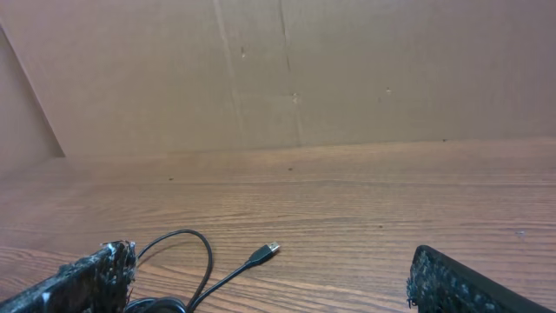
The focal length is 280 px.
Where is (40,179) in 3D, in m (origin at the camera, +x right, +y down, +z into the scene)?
(-0.661, 0.069, 0.785)

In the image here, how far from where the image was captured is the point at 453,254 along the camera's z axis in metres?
0.31

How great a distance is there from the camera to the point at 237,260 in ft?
1.20

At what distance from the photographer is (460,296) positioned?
0.07m

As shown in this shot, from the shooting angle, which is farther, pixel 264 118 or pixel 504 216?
pixel 264 118

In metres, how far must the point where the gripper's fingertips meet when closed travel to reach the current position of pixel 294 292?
0.24

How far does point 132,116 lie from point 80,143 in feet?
0.86

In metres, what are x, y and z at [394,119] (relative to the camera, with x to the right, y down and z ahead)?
(0.244, -0.072, 0.575)

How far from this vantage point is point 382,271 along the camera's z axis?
30.9 cm

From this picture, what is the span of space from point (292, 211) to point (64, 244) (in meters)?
0.39

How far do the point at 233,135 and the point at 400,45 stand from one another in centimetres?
41.4

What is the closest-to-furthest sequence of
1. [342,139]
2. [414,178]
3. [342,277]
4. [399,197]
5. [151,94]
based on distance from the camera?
[342,277] → [399,197] → [414,178] → [342,139] → [151,94]

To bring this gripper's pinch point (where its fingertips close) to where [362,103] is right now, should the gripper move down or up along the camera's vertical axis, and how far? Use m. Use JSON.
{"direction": "up", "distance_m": 0.140}

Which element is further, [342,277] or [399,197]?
[399,197]

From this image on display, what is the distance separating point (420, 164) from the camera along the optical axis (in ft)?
1.62

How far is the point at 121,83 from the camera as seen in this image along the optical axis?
742 millimetres

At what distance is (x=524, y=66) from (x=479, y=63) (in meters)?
0.07

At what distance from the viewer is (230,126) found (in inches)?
27.49

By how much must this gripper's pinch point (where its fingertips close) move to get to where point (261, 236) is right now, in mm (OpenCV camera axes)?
(-20, 80, 304)

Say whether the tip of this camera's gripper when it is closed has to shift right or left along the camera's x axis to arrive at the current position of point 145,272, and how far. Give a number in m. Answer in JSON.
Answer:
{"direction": "left", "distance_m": 0.173}

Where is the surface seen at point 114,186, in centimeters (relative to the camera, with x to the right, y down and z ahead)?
(-37.2, 7.3, 64.7)

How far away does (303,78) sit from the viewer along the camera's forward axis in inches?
23.49

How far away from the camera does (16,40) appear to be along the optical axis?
78.8cm

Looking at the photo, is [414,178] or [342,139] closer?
[414,178]

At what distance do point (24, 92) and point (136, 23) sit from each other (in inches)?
20.36

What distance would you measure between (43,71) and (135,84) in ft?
1.04

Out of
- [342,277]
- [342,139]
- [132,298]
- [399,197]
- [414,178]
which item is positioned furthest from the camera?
[342,139]
